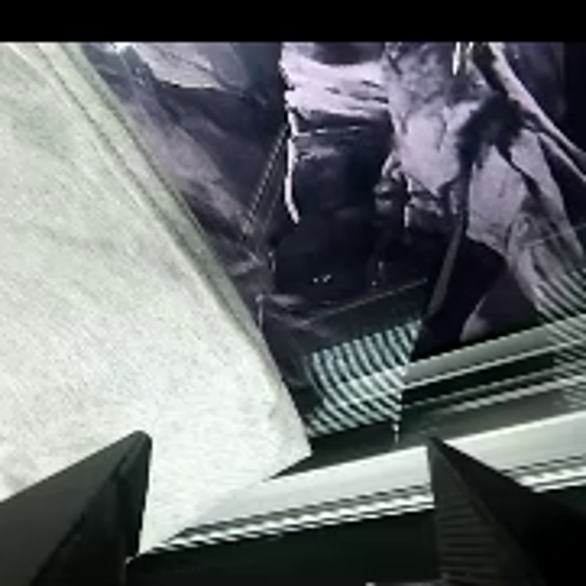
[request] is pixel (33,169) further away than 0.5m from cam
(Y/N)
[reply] N
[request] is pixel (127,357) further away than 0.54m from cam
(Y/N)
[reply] N
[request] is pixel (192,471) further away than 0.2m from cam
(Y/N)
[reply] Y
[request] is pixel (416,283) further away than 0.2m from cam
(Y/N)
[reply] Y
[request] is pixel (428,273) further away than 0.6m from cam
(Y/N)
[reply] N
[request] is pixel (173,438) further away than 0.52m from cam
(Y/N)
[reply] N
